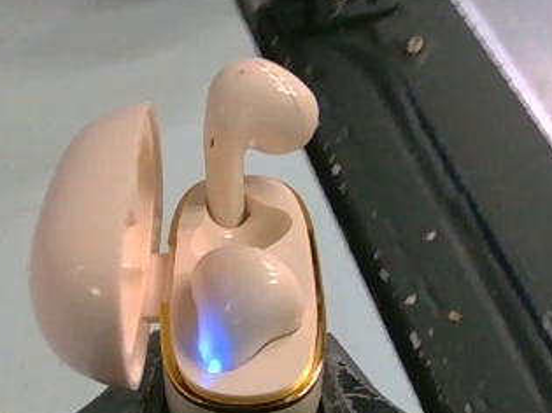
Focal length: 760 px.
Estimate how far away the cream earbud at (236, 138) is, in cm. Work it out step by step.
Actual span ≈ 2.1 cm
Edges: (207, 174), (291, 73)
Span in the image = sqrt((291 - 207)^2 + (174 - 73)^2) = 131 px
Distance = focal length * actual span / span in the image = 760 * 2.1 / 131 = 12.2 cm
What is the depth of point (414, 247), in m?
0.372
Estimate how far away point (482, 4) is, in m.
0.467
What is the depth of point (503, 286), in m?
0.362
